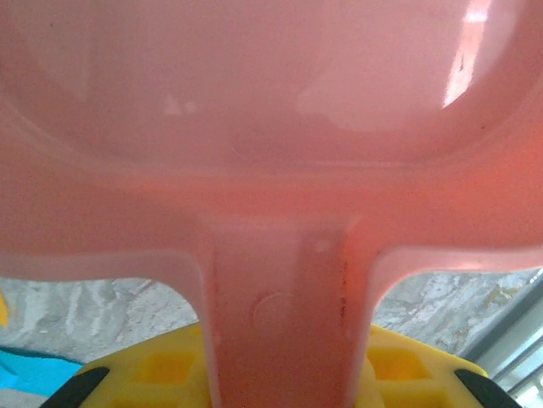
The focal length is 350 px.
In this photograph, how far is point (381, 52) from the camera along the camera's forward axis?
7.1 cm

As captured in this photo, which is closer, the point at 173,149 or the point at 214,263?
the point at 214,263

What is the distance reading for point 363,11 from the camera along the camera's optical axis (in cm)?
6.8

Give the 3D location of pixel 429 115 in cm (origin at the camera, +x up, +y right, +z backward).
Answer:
(1.9, 3.4, -7.5)

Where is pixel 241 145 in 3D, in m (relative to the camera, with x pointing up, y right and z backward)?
(0.012, -0.006, -0.074)

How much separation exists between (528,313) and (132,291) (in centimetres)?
23.0

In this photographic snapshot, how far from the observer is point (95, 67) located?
2.75 inches

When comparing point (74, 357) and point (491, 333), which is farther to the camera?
point (491, 333)

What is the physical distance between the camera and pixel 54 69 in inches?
2.74

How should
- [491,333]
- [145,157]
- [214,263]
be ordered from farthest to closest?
[491,333], [145,157], [214,263]

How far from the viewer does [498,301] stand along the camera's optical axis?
0.590 feet

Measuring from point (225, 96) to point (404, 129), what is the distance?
3.9cm

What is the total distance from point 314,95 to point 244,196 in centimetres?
2.7

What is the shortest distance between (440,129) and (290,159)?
1.31 inches

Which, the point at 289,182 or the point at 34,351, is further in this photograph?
the point at 34,351

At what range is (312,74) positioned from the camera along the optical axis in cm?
7.1

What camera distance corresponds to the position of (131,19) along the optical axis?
0.067 m

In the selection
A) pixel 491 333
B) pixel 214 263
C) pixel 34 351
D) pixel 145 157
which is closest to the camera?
pixel 214 263

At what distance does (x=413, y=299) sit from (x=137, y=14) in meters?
0.162

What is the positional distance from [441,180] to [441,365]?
3.6 centimetres

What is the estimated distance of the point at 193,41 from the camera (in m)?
0.069

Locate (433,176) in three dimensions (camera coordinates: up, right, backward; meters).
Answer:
(0.006, 0.033, -0.071)

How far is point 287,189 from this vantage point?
0.218 feet
